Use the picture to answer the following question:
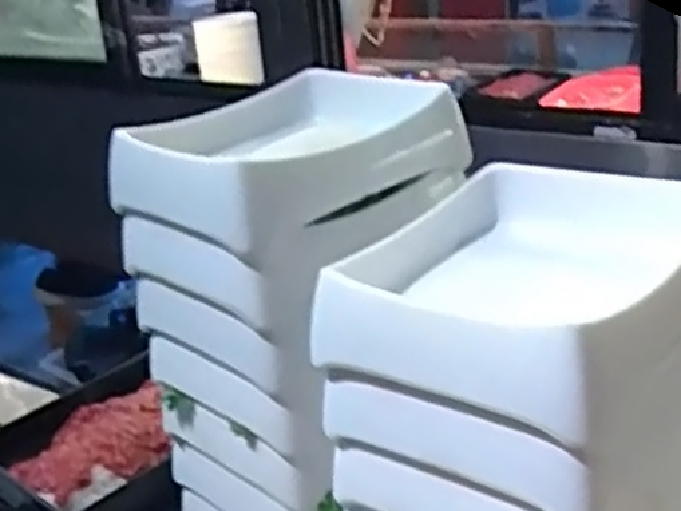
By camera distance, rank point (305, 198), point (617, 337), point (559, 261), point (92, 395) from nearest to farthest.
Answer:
point (617, 337) < point (305, 198) < point (559, 261) < point (92, 395)

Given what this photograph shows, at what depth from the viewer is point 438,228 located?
1.486ft

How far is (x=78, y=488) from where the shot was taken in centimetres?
57.4

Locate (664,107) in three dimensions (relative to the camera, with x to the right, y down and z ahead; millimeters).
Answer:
(342, -156, 1013)

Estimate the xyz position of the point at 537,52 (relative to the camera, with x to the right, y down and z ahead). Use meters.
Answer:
(0.379, -0.391, 1.837)

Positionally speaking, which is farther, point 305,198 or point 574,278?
point 574,278

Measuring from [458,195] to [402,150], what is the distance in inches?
1.55

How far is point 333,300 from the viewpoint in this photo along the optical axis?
387mm

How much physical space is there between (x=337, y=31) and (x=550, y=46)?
2.179 feet

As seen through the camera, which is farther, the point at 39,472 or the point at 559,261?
the point at 39,472

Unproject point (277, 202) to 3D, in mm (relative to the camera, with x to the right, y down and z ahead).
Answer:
(-28, -23, 418)

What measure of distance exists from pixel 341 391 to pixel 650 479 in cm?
12.9

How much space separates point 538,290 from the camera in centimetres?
48.0

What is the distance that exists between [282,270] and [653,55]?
0.73 meters

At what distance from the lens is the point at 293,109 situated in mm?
559

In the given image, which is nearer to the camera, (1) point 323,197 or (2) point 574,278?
(1) point 323,197

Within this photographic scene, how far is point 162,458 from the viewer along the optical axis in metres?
0.60

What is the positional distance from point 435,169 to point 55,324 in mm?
2106

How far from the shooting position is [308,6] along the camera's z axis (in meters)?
1.28

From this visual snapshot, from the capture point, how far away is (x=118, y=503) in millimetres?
573

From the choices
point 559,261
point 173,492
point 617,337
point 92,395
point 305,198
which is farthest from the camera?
point 92,395

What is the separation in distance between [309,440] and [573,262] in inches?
6.39

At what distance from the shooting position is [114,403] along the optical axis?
652 mm
